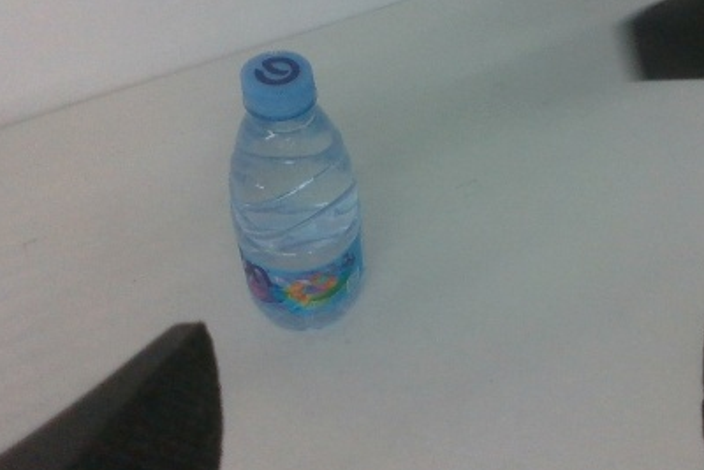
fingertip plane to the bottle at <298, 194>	24.8cm.
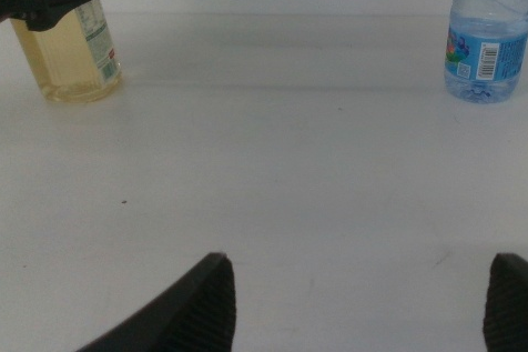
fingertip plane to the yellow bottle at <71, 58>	32.0cm.
